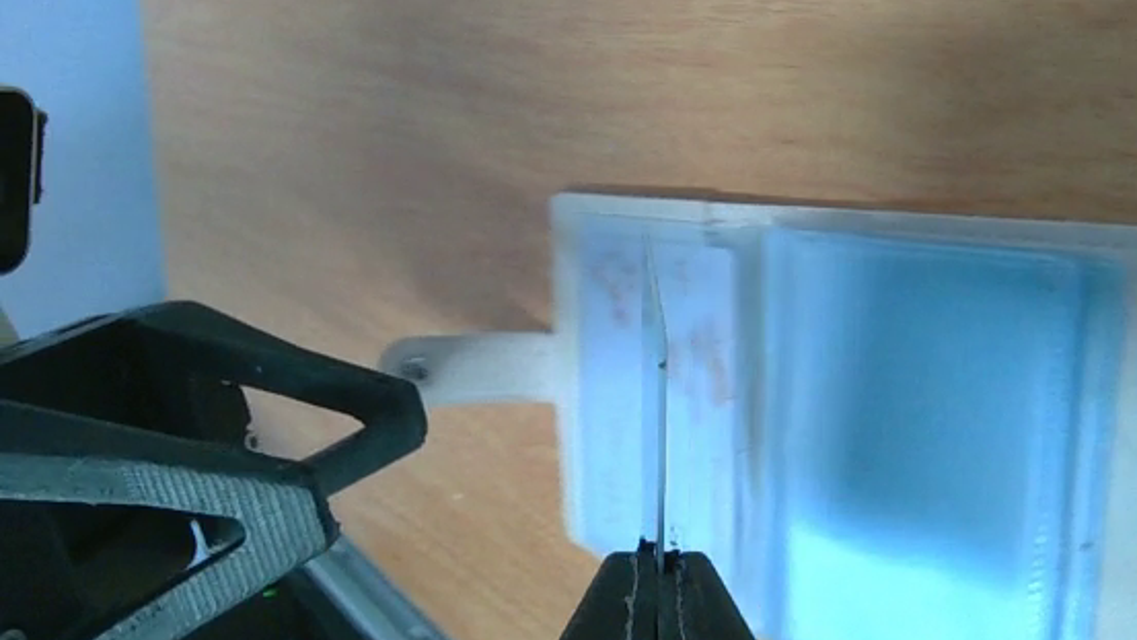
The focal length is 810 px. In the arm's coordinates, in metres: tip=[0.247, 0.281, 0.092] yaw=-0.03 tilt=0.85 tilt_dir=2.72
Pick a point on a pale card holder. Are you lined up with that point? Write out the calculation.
Pale card holder: at (934, 427)
Going straight down, the gripper lands at: (953, 450)
Offset right in the image ≈ -0.004 m
Offset up in the image ≈ 0.004 m
Image right, in the arm's axes = (cos(yaw), sin(yaw)) = (cos(-0.03), sin(-0.03)) = (1.000, -0.030)
Image up, in the arm's axes = (-sin(yaw), cos(yaw)) = (0.030, 1.000)
Move = offset right × image right + offset up × image up = -0.004 × (1.000, -0.030) + 0.004 × (0.030, 1.000) = (-0.004, 0.004) m
Target = tip + move = (0.247, 0.281) + (-0.004, 0.004) = (0.243, 0.285) m
Distance to move = √((-0.004)² + 0.004²) = 0.006 m
Lined up (within 0.02 m)? 0.006 < 0.02, so yes
